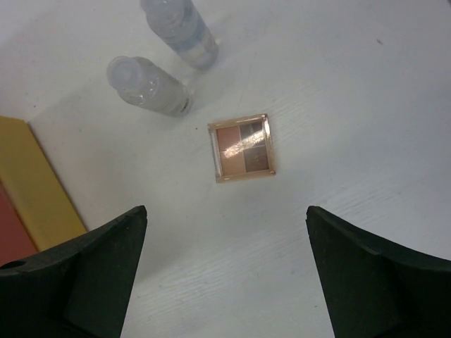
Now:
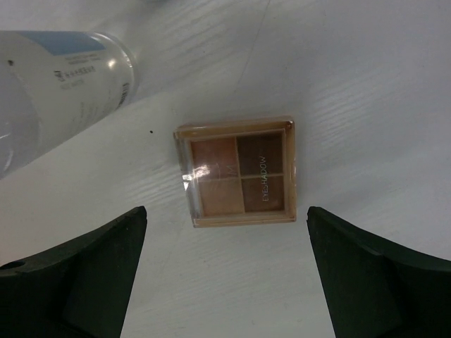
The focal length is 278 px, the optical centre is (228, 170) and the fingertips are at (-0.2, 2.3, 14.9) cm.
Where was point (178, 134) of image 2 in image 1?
[210, 125]
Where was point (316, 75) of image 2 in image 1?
[277, 94]
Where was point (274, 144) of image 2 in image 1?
[258, 127]
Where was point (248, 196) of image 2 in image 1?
[247, 161]
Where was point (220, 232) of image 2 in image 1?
[232, 186]
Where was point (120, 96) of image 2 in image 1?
[182, 107]
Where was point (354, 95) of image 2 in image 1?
[297, 103]
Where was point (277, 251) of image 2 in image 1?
[268, 201]
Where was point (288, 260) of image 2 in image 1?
[275, 208]
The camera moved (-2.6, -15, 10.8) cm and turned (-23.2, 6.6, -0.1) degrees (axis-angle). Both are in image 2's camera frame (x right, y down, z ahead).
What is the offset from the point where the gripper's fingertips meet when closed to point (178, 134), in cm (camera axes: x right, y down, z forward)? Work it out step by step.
Same point in image 1: (210, 125)
Lens distortion: small
Corrected for the turn = (210, 125) rotated by (23.2, -6.6, 0.1) degrees = (171, -9)
Disparity in y = -9 - 134 = -143 px
Pixels from centre = -9 - 170 = -179 px
Depth = (focal length · move down - pixels from centre · move ahead) / disparity = (278 · (-15) - (-179) · 10.8) / (-143) = (-4170 - (-1933.2)) / (-143) = -2236.8 / (-143) = 15.6 cm
Right of the camera = (x - centre x) · depth / focal length = (178 - 228) · 15.6 / 278 = -2.8 cm
Down from the camera = (y - centre y) · depth / focal length = (134 - 170) · 15.6 / 278 = -2.0 cm
From the fingertips = (right, down, depth) - fingertips = (-2.8, -2.0, 15.6) - (-0.2, 2.3, 14.9) = (-2.6, -4.3, 0.7) cm
If I closed now, would that point be between the fingertips? no
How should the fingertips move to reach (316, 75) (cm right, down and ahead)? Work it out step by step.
Same point in image 1: (277, 94)
Lens distortion: small
Corrected for the turn = (277, 94) rotated by (23.2, -6.6, 0.1) degrees = (252, -48)
Disparity in y = -48 - 75 = -123 px
Pixels from centre = -48 - 170 = -218 px
Depth = (focal length · move down - pixels from centre · move ahead) / disparity = (278 · (-15) - (-218) · 10.8) / (-123) = (-4170 - (-2354.4)) / (-123) = -1815.6 / (-123) = 14.8 cm
Right of the camera = (x - centre x) · depth / focal length = (316 - 228) · 14.8 / 278 = 4.7 cm
Down from the camera = (y - centre y) · depth / focal length = (75 - 170) · 14.8 / 278 = -5.1 cm
From the fingertips = (right, down, depth) - fingertips = (4.7, -5.1, 14.8) - (-0.2, 2.3, 14.9) = (4.9, -7.4, -0.1) cm
If I closed now, would that point be between the fingertips? no
